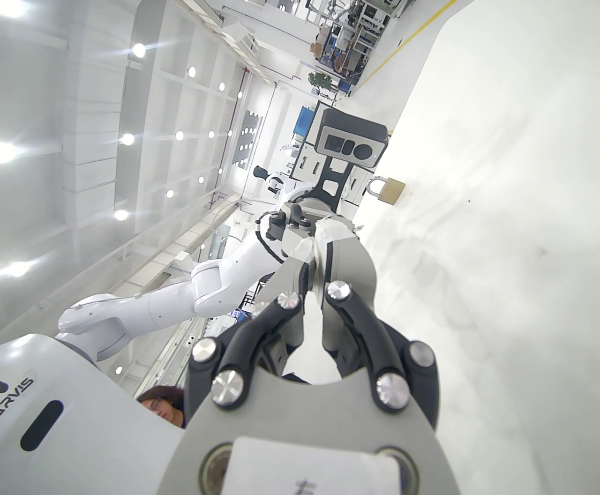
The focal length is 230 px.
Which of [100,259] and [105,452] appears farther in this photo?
[100,259]

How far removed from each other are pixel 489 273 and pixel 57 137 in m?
4.203

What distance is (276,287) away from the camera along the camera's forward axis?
0.305 feet

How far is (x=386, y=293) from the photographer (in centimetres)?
35.6

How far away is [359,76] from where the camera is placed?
525.7 cm

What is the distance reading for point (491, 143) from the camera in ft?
0.800

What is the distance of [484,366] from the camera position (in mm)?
176

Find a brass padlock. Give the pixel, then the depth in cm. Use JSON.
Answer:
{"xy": [387, 186], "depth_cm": 41.2}

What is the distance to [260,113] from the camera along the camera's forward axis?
19.782 ft

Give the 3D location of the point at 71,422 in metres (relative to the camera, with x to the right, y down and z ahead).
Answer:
(-0.327, 0.269, 0.281)

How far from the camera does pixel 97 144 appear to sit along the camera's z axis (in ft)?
10.154

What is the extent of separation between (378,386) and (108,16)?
4.433 meters

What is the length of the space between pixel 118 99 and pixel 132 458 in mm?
4382

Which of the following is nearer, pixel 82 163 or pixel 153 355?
pixel 82 163

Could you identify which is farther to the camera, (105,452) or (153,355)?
(153,355)

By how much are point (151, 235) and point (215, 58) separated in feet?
13.494

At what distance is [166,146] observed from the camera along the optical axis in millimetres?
4348

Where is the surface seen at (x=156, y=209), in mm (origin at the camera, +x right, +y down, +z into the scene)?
(-3043, -591, 4770)
